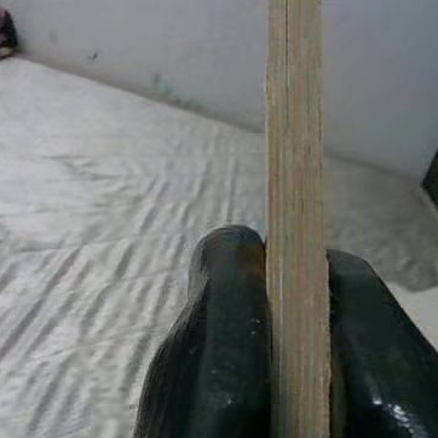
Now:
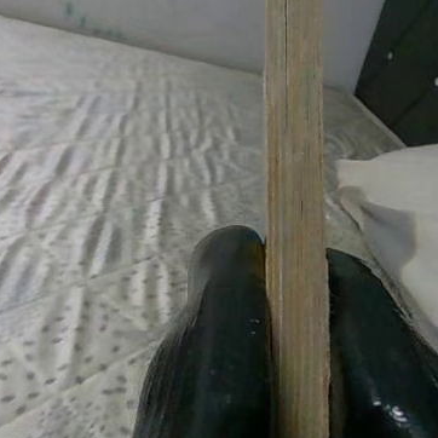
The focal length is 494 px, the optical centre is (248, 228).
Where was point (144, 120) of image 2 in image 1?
[207, 211]
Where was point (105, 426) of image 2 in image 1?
out of view
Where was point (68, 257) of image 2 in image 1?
[111, 380]
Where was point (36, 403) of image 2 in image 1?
out of view
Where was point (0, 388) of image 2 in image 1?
out of view
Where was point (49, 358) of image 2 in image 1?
out of view
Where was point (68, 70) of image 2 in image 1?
[145, 148]
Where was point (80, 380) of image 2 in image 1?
out of view
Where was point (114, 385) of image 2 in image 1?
out of view
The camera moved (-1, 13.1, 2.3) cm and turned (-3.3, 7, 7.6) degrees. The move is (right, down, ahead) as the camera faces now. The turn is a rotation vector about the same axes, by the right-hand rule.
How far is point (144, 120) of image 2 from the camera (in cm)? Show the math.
Same point in image 1: (207, 211)
Lens distortion: small
Without the rotation = (207, 211) rotated by (3.3, -7, -7.6) degrees = (141, 192)
Disparity in y = 192 − 120 = 72 px
Pixels from centre = 192 − 228 = -36 px
Depth = (focal length × move down − pixels from centre × move ahead) ÷ disparity = (494 × 13.1 − (-36) × 2.3) ÷ 72 = (6471.4 − (-82.8)) ÷ 72 = 6554.2 ÷ 72 = 91.0 cm
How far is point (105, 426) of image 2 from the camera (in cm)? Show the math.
Same point in image 1: out of view, so can't triangulate
Estimated depth ≈ 35.8 cm
